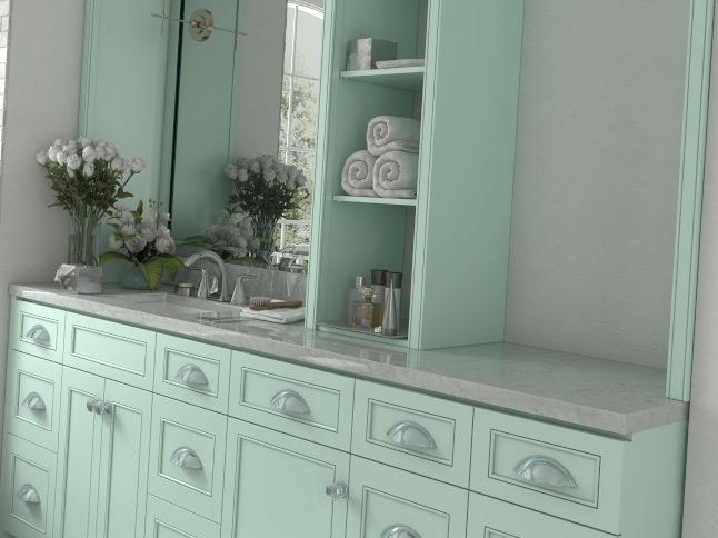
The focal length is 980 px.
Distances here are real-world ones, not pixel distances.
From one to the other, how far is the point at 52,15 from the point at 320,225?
5.77 ft

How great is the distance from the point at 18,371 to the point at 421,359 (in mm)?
2031

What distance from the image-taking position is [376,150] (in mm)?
3177

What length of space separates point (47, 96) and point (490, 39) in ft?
6.72

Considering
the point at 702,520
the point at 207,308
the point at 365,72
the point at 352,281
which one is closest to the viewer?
the point at 702,520

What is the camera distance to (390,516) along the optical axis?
272 centimetres

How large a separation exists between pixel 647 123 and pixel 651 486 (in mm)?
1126

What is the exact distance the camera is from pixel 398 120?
3168 mm

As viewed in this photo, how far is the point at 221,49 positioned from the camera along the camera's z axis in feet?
14.1

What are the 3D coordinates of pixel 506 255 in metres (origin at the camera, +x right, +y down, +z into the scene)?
(0.49, -0.05, 3.29)

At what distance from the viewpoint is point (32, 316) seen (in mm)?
3992

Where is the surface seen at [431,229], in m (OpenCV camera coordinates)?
(0.22, -0.12, 2.99)

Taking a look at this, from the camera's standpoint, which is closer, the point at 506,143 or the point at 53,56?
the point at 506,143

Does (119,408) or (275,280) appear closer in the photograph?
(119,408)

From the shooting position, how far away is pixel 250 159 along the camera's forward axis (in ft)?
13.7

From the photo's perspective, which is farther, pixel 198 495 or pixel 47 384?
pixel 47 384

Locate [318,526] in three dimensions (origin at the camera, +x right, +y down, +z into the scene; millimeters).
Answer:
(-120, 743, 2906)

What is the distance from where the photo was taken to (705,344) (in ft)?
8.00

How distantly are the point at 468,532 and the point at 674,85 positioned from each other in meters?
1.41

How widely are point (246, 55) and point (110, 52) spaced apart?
640mm

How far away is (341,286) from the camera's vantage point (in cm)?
338

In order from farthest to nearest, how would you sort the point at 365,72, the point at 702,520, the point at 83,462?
the point at 83,462 > the point at 365,72 > the point at 702,520

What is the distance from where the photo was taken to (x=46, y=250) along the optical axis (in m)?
4.23
